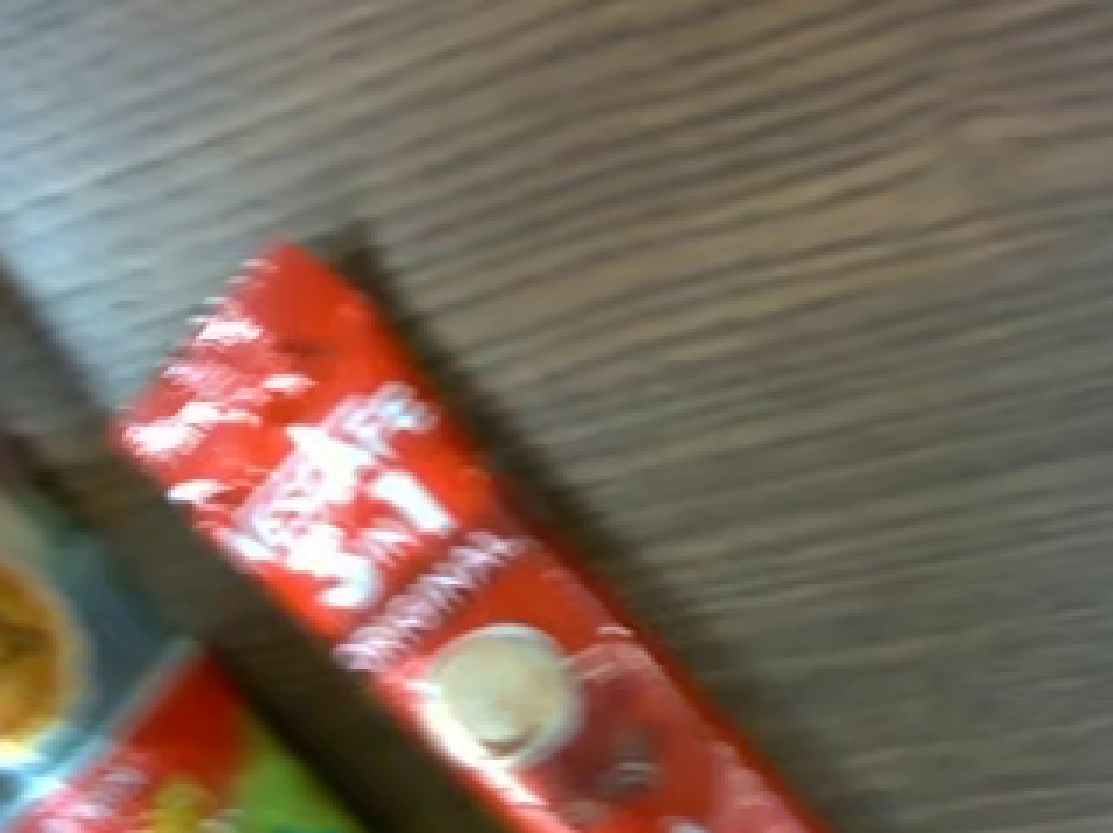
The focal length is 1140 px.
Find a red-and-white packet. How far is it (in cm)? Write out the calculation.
Pixel: (292, 435)
Edge pixels: (509, 819), (675, 669)
Span in pixels = √((675 - 509)² + (819 - 669)²) = 224 px
Physical span ≈ 2.8 cm
Depth = focal length · physical span / span in pixels = 1140 · 2.8 / 224 = 14.2 cm
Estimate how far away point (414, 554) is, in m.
0.132
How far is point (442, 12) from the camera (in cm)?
11.7
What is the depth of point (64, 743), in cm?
12.4
